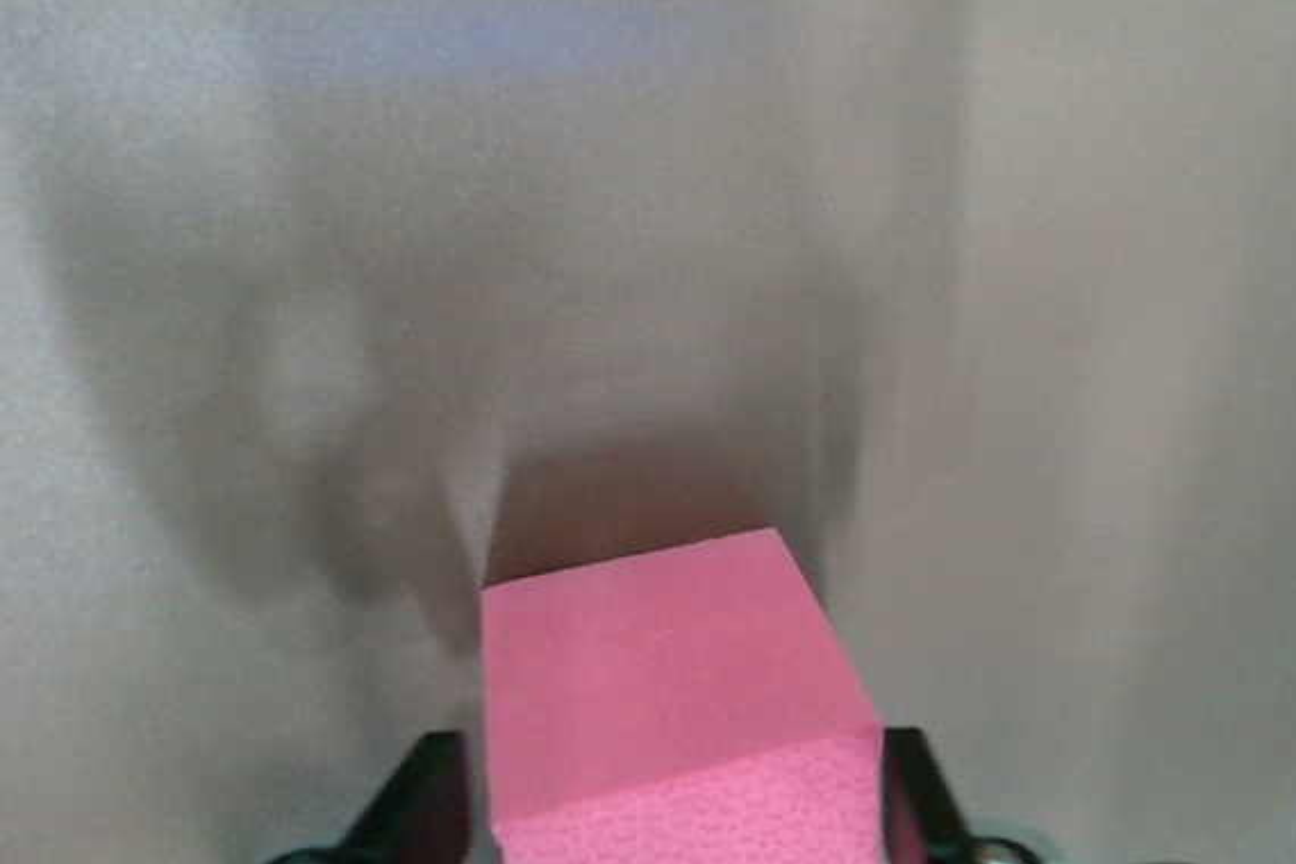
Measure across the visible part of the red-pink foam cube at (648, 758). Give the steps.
Actual span ≈ 5.8 cm
Edge pixels: (487, 765), (878, 749)
Apparent span = √((878 - 487)² + (765 - 749)²) = 391 px
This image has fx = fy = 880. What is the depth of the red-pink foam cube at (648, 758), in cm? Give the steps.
Depth = focal length × actual span / apparent span = 880 × 5.8 / 391 = 13.1 cm
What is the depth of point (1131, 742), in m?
0.294
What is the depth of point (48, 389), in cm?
12.6
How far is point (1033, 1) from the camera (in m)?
0.172
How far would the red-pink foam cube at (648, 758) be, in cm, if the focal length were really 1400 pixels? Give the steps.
Depth = focal length × actual span / apparent span = 1400 × 5.8 / 391 = 20.8 cm
